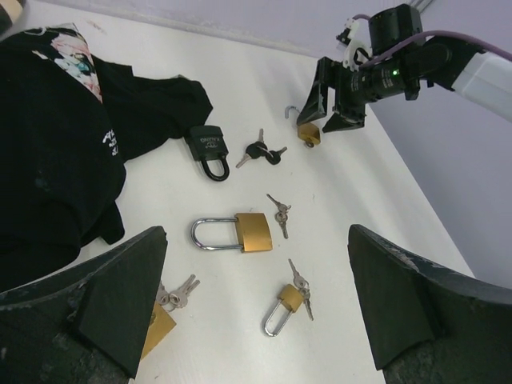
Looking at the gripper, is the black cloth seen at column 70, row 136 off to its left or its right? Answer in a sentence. Relative to the end effector, the black cloth seen at column 70, row 136 falls on the left.
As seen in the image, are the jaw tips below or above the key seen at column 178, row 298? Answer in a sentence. In the image, the jaw tips are above the key seen at column 178, row 298.
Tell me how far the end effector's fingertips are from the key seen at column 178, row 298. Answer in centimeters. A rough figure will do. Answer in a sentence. Right now, the key seen at column 178, row 298 is 24cm from the gripper tips.
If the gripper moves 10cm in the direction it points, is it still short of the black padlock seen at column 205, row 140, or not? yes
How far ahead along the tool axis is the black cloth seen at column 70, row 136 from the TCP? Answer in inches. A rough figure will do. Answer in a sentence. Along the gripper's pointing direction, the black cloth seen at column 70, row 136 lies ahead of the fingertips by 6in.
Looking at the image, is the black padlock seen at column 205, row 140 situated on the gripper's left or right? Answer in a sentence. The side of the gripper that the black padlock seen at column 205, row 140 is on is the left.
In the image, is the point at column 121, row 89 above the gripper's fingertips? Yes.
